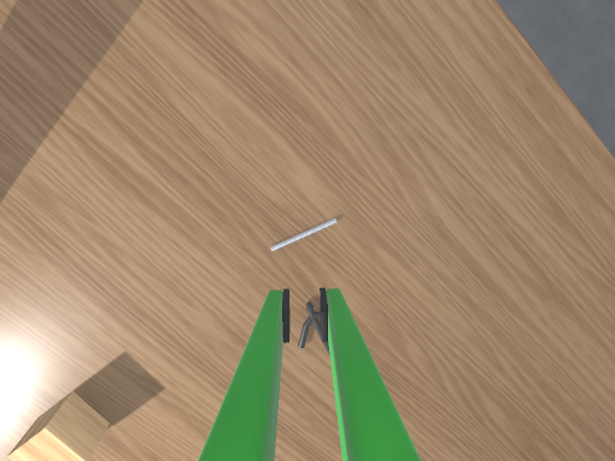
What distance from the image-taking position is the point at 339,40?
0.982 feet

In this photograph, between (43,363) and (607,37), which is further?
(607,37)

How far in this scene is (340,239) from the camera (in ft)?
1.123

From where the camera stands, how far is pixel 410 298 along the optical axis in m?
0.359

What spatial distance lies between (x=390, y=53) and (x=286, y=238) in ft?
0.500

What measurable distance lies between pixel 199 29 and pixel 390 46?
0.129 m

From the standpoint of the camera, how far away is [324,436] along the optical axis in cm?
39.8

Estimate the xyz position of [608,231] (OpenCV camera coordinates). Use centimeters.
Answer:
(23.6, 0.0, 34.6)

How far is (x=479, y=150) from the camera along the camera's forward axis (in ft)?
1.065

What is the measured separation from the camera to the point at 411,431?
1.310 ft

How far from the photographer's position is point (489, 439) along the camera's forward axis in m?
0.405

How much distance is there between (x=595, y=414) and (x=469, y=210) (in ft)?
0.774

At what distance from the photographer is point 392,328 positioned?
14.45 inches

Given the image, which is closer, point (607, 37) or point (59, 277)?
point (59, 277)

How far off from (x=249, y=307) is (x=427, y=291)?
0.475 feet

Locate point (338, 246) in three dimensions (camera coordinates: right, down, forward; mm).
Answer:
(24, 13, 344)

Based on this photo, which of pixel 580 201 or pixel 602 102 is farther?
pixel 602 102
